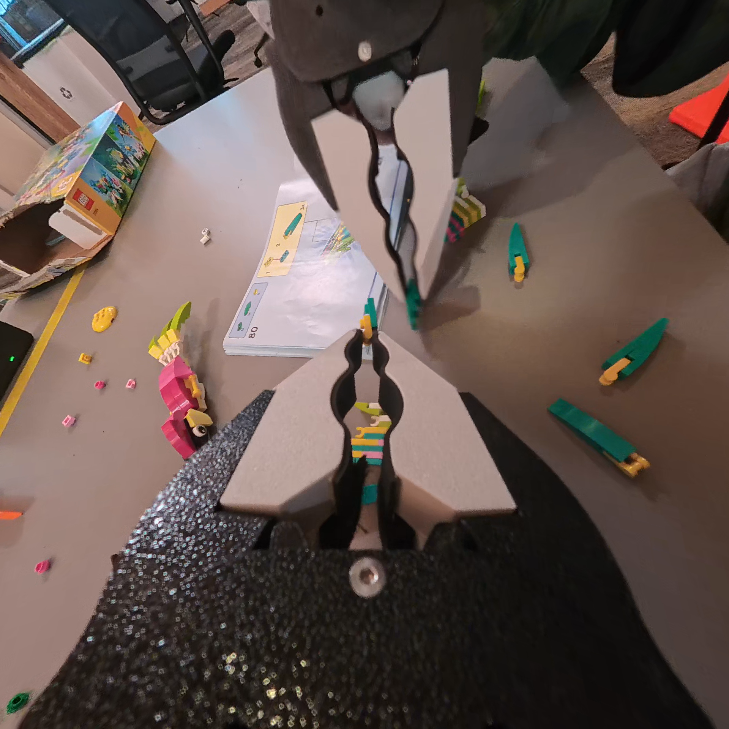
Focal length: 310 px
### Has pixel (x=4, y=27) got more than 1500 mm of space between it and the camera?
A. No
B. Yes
B

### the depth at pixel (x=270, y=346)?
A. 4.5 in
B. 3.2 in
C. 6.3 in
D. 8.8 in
D

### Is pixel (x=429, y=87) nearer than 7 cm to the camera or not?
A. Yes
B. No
B

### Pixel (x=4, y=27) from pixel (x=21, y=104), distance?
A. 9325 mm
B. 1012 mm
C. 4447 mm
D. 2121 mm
D

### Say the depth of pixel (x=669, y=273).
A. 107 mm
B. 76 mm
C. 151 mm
C

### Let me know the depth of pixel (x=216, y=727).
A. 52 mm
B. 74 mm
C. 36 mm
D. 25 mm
C

